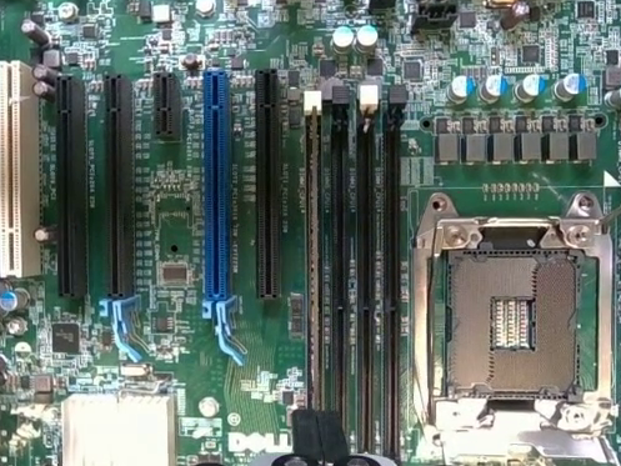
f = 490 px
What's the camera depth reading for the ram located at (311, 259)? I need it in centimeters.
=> approximately 19.9 centimetres
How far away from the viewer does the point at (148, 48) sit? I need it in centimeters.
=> approximately 20.1 centimetres
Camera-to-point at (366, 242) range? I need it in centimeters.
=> approximately 19.9 centimetres
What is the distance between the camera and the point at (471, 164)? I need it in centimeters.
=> approximately 19.9 centimetres
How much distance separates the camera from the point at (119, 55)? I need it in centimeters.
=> approximately 20.1 centimetres
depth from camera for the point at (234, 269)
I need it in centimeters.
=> approximately 20.1 centimetres
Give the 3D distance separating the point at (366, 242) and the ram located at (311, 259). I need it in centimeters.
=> approximately 2.3 centimetres
